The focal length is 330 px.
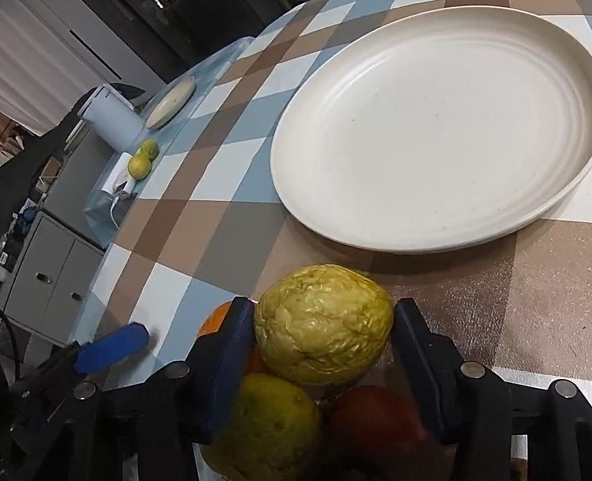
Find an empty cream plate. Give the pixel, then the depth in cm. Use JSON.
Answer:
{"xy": [437, 129], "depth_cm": 16.9}

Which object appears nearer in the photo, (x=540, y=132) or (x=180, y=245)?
(x=540, y=132)

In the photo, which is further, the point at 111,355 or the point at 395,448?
the point at 111,355

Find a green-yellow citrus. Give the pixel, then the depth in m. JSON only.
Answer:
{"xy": [268, 435], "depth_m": 0.097}

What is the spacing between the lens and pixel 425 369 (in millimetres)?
77

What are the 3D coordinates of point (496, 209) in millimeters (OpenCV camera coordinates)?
(90, -13, 129)

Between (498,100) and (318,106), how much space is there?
12.6cm

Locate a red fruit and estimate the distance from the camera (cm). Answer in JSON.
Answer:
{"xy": [373, 411], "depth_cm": 9.9}

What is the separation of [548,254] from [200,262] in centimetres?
22.1

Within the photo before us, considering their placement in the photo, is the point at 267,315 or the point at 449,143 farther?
the point at 449,143

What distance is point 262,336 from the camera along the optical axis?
112 mm

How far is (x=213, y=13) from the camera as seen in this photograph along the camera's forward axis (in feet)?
5.901

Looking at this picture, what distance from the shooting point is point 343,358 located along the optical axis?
10.2 cm

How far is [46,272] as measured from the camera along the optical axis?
101.8cm

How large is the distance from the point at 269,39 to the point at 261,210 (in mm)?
359

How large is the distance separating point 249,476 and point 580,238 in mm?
159

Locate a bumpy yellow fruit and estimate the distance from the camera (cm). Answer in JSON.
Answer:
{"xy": [322, 325], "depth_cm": 10.2}

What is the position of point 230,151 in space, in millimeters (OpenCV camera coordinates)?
(-63, -84, 302)

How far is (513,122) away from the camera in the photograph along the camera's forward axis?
0.141 meters

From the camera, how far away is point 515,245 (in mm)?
119

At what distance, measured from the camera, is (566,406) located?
5.1cm
